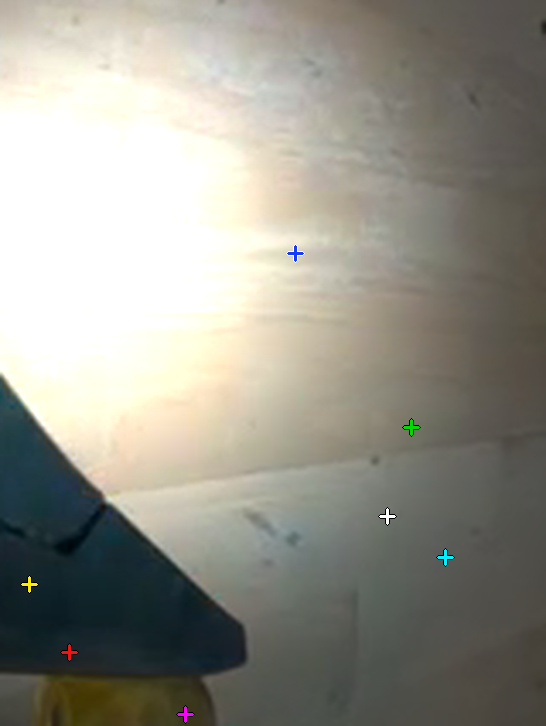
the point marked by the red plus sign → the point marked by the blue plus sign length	11.2 inches
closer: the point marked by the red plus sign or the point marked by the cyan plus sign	the point marked by the red plus sign
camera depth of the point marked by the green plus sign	16.0 inches
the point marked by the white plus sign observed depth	15.7 inches
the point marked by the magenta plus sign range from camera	3.8 inches
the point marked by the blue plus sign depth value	13.8 inches
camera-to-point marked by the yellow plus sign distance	2.5 inches
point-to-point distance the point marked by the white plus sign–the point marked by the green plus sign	1.3 inches
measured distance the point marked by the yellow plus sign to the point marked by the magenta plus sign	1.5 inches
